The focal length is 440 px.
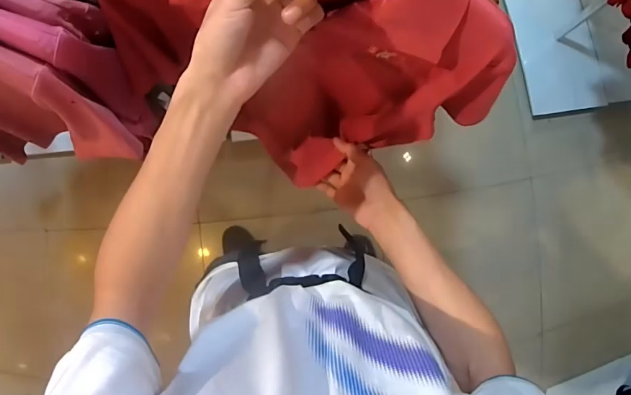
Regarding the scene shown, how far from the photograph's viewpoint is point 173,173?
34.4cm

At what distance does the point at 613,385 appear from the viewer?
159.0 centimetres

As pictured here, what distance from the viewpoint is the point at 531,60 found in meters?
1.637

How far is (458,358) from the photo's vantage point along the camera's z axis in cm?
46.0

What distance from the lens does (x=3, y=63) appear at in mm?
293

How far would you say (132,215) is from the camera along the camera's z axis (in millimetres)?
352

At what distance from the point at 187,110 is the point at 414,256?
0.305m

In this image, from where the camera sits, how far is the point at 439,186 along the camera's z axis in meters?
1.844

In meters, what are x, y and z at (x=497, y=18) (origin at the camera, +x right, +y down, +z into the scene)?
(0.145, -0.133, 0.304)

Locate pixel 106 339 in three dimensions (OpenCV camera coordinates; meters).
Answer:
(-0.160, 0.118, 0.310)

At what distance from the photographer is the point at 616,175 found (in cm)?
172.0

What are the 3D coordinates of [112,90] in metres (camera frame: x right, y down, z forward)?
(-0.223, -0.113, 0.441)

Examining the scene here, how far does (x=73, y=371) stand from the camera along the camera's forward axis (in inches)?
10.82
